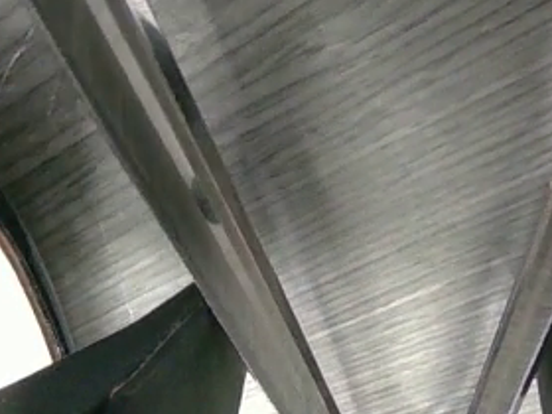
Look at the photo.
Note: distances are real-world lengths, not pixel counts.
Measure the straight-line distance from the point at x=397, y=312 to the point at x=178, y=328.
~2.3 inches
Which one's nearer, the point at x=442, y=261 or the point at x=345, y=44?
The point at x=345, y=44
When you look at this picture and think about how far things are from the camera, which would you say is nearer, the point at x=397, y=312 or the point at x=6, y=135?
The point at x=6, y=135
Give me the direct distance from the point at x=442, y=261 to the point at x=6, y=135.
~3.1 inches
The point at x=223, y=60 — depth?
~4.6 inches
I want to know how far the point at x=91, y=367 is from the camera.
~3.9 inches
